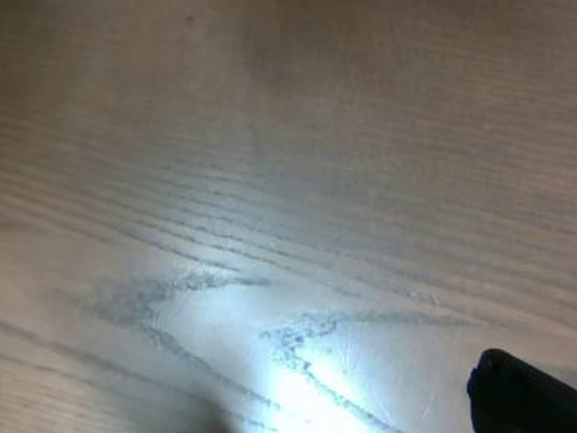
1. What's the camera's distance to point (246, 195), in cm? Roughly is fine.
27
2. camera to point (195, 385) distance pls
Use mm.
293
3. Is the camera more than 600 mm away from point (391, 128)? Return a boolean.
False
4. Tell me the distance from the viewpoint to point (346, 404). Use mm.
292
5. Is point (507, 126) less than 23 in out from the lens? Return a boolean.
True
